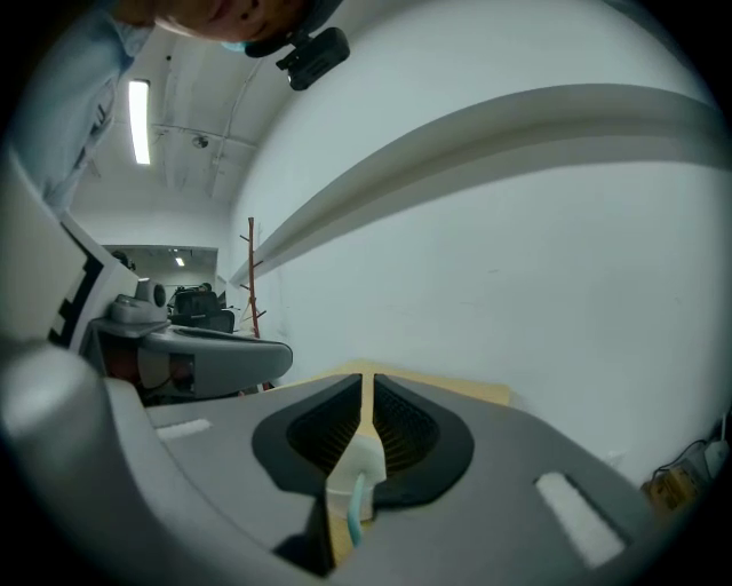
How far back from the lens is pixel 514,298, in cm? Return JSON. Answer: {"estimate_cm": 37.1}
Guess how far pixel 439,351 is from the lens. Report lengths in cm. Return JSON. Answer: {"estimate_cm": 51.0}
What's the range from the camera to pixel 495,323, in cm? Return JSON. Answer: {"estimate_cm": 40.4}
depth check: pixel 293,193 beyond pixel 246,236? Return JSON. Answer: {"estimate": false}
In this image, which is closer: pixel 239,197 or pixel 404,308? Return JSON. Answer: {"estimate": "pixel 404,308"}
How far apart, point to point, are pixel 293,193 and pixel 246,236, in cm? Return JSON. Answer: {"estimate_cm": 111.8}
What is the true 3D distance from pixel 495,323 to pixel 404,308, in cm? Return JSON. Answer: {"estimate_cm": 29.1}
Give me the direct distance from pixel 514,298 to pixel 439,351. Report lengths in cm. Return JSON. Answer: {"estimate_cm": 27.1}
